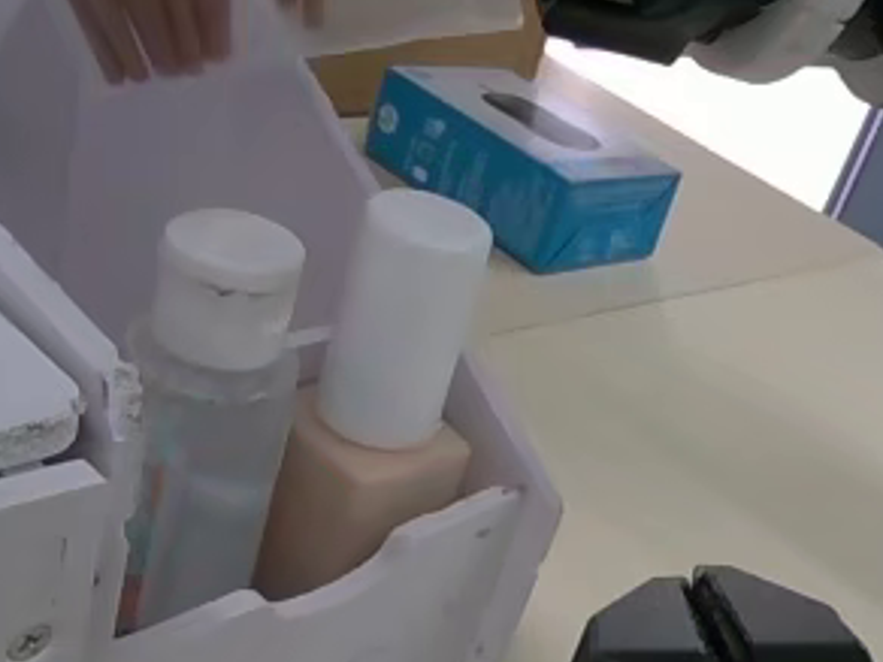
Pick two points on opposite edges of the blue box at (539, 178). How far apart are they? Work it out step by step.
Actual size ≈ 14.1 cm
Opposite edges: (385, 81), (651, 249)
Size in the image = sqrt((651 - 385)^2 + (249 - 81)^2) = 315 px
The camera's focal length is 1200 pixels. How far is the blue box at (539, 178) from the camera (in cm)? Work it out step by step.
Distance = focal length * actual size / size in the image = 1200 * 14.1 / 315 = 53.7 cm
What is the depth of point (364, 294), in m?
0.219
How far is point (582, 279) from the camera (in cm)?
53.2
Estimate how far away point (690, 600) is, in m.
0.089
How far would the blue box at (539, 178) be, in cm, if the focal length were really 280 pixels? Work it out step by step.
Distance = focal length * actual size / size in the image = 280 * 14.1 / 315 = 12.5 cm
